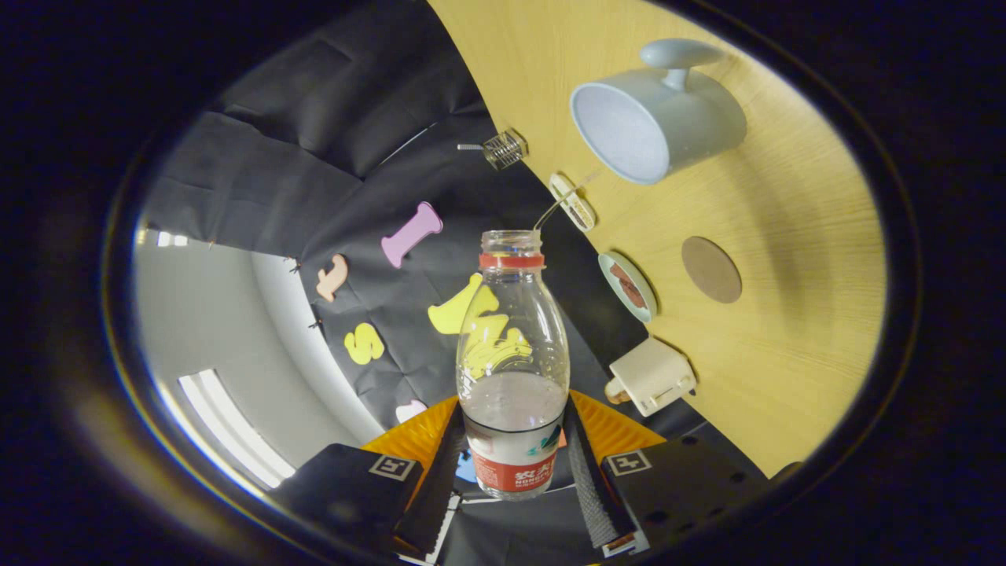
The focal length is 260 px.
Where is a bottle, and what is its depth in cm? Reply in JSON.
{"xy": [512, 343], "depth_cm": 10.5}
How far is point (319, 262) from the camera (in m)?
1.183
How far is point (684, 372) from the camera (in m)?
0.431
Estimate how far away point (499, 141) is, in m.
0.527
